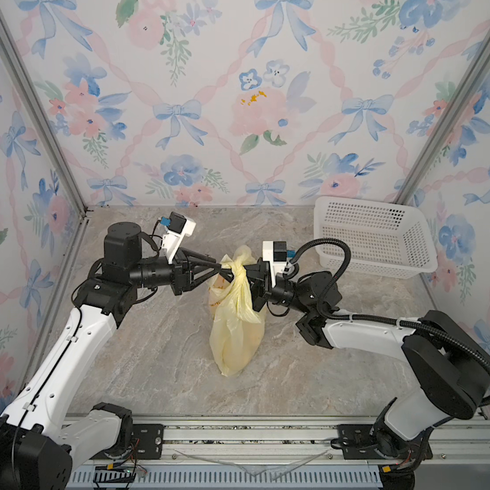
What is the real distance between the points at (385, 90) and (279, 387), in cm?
86.3
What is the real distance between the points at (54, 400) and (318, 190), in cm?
106.7
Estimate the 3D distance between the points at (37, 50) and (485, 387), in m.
1.159
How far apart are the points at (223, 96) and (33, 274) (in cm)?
76.1
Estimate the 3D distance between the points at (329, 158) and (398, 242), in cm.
37.4
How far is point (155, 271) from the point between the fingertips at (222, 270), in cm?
14.3
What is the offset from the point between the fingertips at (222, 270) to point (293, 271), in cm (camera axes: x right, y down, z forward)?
14.9, 0.2, 0.3
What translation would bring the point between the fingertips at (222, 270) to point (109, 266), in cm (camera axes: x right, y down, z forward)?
-19.5, -1.6, -11.2
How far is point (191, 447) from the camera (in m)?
0.758
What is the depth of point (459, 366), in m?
0.461
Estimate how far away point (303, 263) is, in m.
1.078
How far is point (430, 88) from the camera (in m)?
0.921
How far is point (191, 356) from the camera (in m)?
0.890
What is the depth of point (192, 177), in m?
1.174
